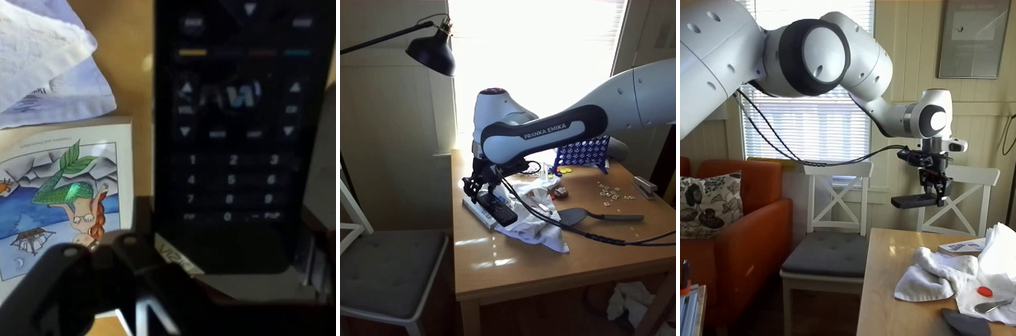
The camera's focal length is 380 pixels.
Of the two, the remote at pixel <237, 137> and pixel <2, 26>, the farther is pixel <2, 26>.
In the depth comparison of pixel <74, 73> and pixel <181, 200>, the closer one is pixel <181, 200>.
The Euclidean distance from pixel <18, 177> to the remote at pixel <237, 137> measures 20.4 centimeters.
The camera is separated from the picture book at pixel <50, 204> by 30.3 centimeters.
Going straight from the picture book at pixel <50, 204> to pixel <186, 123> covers 21.0 centimeters.
